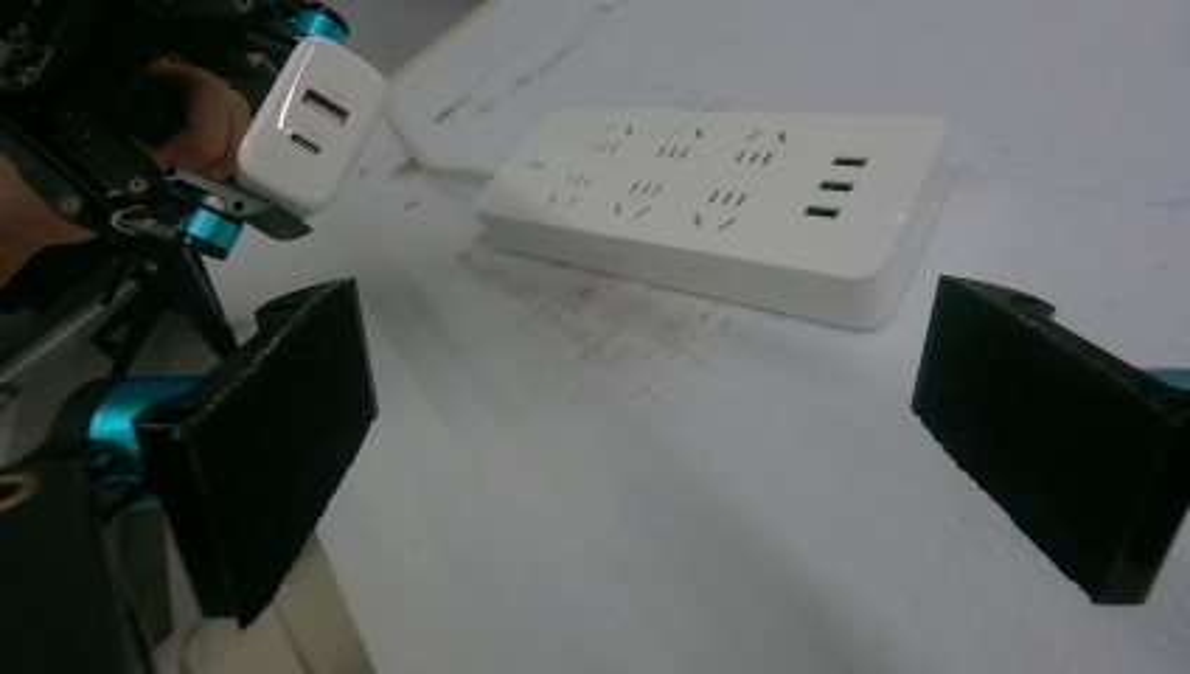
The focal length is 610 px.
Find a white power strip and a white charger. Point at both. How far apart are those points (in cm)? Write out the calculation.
White power strip: pixel (767, 212), depth ~ 23.8 cm
White charger: pixel (324, 102), depth ~ 17.5 cm
Gap across the image ~ 14.7 cm
Depth gap = 23.8 - 17.5 = 6.3 cm
Straight-line distance = sqrt(gap across the image**2 + depth gap**2) = sqrt(14.7**2 + 6.3**2) = 16.0 cm
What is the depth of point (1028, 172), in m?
0.24
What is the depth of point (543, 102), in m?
0.44
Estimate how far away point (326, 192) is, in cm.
17.7
